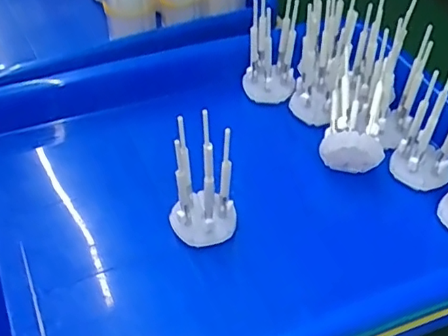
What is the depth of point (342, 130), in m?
0.334
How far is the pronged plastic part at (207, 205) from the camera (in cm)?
30.0
